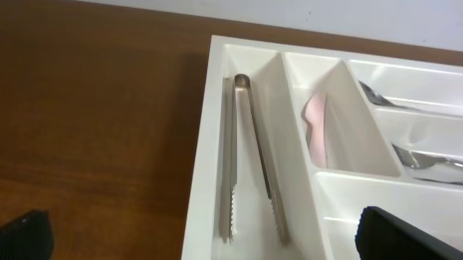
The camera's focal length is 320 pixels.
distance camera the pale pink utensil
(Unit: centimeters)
40 cm.

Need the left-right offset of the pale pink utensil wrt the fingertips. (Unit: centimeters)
13 cm to the right.

